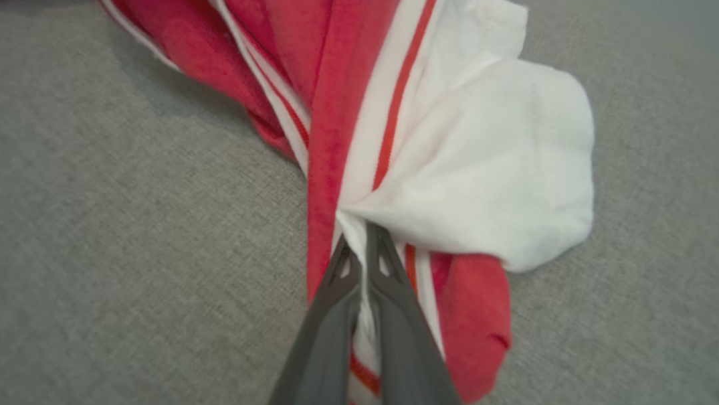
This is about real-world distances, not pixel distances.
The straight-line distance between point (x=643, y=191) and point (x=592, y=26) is 122 millimeters.
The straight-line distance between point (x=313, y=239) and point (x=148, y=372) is 56 millimeters.
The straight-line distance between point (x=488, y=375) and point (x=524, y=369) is 19 millimeters.
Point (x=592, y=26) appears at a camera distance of 194 millimeters.
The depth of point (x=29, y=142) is 114 millimeters.
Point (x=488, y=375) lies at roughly 80 millimeters from the camera.
